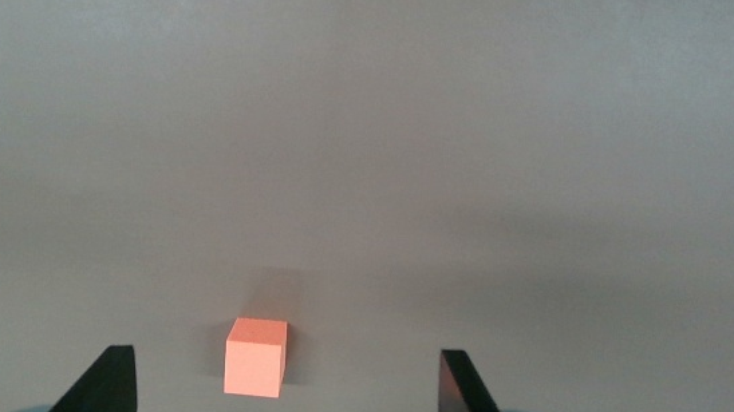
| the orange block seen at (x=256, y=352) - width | 6 centimetres. |
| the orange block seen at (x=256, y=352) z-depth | 56 centimetres. |
